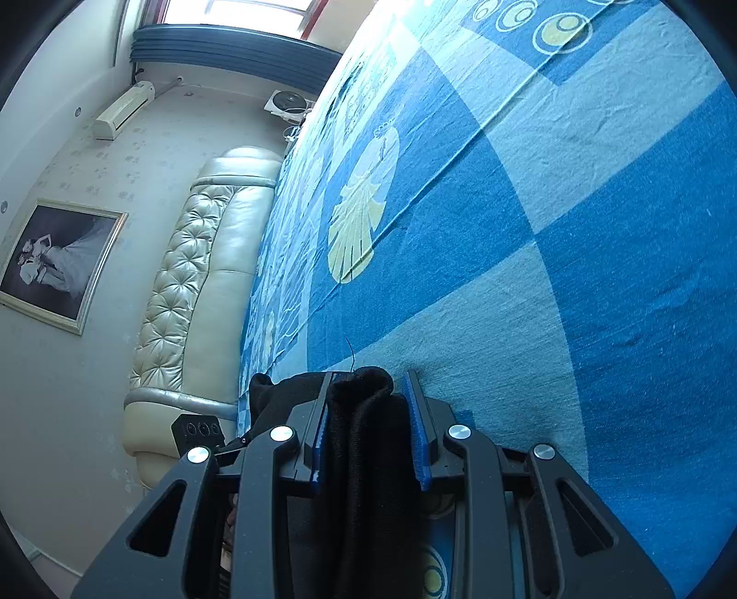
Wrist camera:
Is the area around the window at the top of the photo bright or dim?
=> Bright
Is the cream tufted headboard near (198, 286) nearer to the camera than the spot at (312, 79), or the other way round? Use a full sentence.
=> Comparing how far the spot at (312, 79) and the cream tufted headboard near (198, 286) are from the camera, the nearer is the cream tufted headboard near (198, 286).
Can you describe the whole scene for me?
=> A black two-jawed gripper holds dark fabric over a bed covered with a blue checked sheet. A shiny padded headboard stands against a pale wall where a framed picture hangs. A window lets in light at the top, and the view is tilted on its side.
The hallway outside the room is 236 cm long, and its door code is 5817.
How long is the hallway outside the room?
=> 236 cm
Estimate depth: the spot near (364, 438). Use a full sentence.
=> In camera coordinates, the spot near (364, 438) has a depth of 91 millimetres.
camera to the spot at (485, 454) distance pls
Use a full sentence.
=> Along the camera's viewing axis, the spot at (485, 454) is 63 millimetres out.
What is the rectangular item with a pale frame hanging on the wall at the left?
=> A framed wedding-style photo
